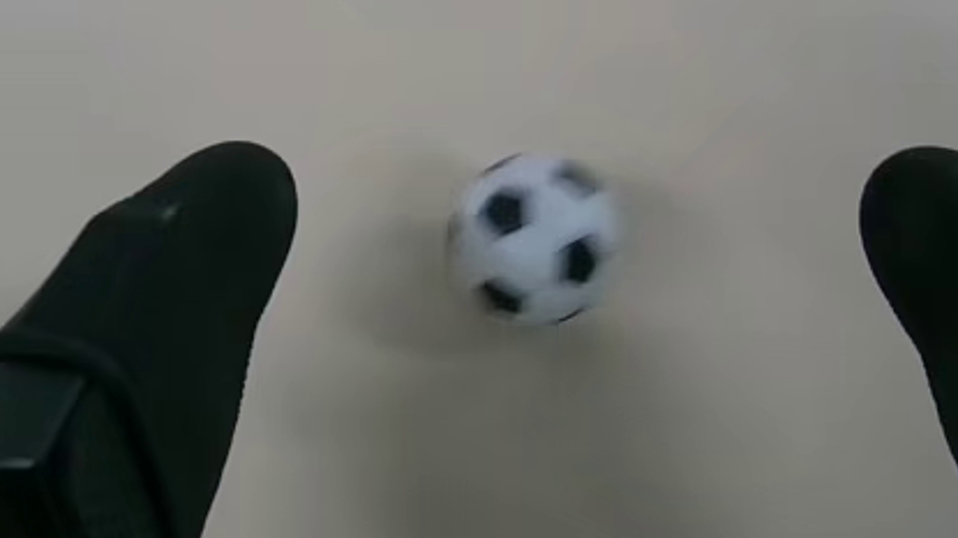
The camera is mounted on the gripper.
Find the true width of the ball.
approx. 2.1 cm
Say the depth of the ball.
approx. 11.7 cm
